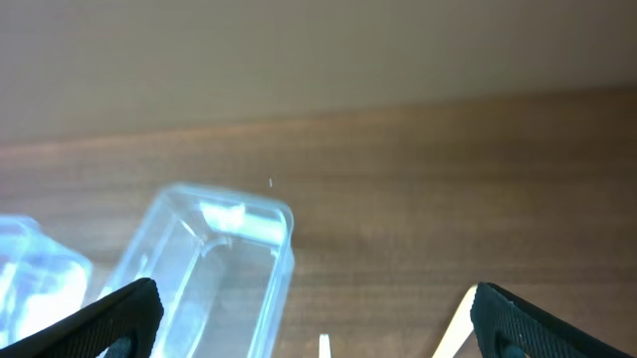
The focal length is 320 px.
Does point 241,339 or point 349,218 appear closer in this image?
point 241,339

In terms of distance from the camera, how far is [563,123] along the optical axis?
1.396ft

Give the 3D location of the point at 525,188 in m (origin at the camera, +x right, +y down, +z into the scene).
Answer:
(0.249, 0.013, 0.381)

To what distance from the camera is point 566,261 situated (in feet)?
1.10

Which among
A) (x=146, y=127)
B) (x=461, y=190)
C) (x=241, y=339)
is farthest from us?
(x=146, y=127)

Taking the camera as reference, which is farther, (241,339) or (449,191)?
(449,191)

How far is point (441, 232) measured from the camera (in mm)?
360

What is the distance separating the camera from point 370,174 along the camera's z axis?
403 millimetres

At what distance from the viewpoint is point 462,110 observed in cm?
44.6

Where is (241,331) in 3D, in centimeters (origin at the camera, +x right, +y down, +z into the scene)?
(-7.4, 15.3, 31.9)

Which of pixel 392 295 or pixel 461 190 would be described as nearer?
pixel 392 295

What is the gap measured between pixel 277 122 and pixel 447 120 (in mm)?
234

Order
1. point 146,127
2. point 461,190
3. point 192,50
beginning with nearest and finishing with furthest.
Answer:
point 192,50, point 461,190, point 146,127

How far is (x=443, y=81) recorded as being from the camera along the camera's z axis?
0.42 meters

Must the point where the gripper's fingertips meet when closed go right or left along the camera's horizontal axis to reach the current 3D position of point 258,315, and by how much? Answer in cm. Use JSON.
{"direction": "left", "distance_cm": 5.8}

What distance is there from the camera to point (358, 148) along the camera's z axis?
1.392 ft

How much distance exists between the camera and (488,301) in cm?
8.7

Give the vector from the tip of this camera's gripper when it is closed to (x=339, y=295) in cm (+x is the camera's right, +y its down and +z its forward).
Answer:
(2.5, 8.7, 23.7)

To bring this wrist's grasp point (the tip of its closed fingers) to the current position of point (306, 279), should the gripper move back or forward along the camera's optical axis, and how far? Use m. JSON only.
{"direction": "forward", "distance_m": 0.247}

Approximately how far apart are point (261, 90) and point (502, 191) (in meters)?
0.32

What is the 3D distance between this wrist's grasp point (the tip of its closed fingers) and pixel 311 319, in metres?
0.25

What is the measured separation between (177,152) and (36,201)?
0.606ft

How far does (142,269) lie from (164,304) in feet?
0.20

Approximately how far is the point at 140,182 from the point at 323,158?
0.784ft

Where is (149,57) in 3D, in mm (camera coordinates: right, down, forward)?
(-184, -134, 356)

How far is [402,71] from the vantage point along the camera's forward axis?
15.77 inches

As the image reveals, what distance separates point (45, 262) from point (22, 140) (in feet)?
0.70
